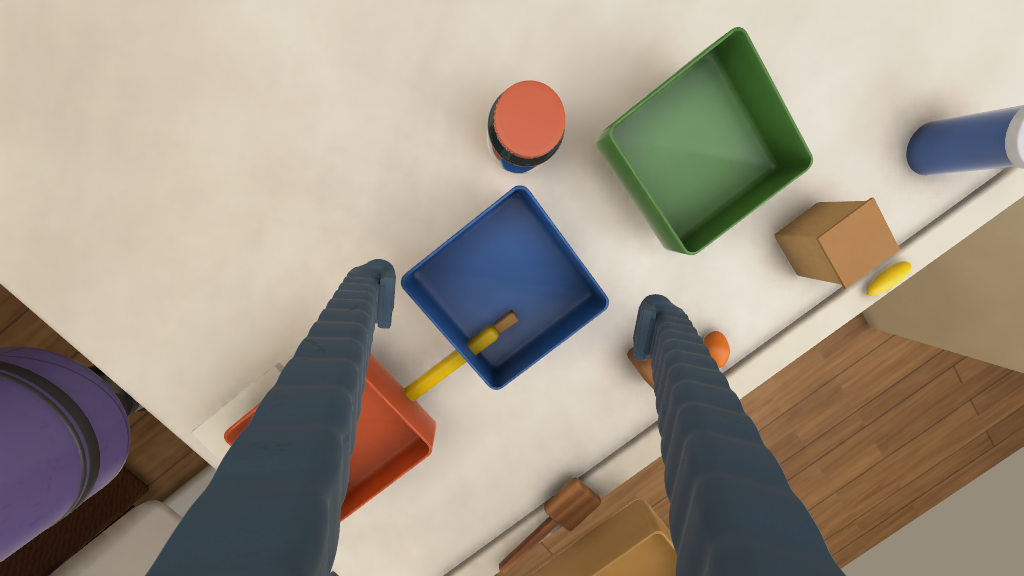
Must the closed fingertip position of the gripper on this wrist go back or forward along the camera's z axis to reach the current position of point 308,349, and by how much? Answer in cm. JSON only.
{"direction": "back", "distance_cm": 17.3}

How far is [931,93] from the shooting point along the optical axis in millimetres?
421

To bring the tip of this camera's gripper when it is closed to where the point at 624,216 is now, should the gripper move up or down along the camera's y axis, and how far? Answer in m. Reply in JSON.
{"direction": "up", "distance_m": 0.095}

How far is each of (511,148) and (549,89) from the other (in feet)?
0.182

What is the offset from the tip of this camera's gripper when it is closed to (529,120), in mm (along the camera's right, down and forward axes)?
(11, -152, 6)

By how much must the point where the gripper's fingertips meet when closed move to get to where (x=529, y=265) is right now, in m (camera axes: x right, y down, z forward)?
(0.014, -0.037, 0.073)

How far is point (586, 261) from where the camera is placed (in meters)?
0.429

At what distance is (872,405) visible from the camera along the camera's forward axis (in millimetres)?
1594

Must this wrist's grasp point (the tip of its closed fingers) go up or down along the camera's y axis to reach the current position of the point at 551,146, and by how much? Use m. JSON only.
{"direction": "up", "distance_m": 0.133}

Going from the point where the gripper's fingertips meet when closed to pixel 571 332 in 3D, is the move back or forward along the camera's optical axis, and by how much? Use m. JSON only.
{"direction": "forward", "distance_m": 0.047}

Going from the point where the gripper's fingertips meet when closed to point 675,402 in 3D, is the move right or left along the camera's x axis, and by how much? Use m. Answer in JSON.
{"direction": "right", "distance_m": 0.057}

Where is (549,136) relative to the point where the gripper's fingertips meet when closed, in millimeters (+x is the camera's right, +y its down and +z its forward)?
(28, -141, 10)

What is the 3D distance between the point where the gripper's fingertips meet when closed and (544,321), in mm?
94

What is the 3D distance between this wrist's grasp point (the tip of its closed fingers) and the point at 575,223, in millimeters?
160

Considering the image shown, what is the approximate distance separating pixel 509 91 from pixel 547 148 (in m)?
0.054

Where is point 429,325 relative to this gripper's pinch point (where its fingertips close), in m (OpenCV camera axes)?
(-0.098, 0.029, 0.127)

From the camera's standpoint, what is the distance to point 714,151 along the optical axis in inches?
14.47

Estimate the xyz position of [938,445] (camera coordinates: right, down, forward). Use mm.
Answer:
(1896, 700, 1664)

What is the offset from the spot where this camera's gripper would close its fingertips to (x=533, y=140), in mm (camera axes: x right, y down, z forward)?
(15, -137, 10)

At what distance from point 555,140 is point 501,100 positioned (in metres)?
0.054
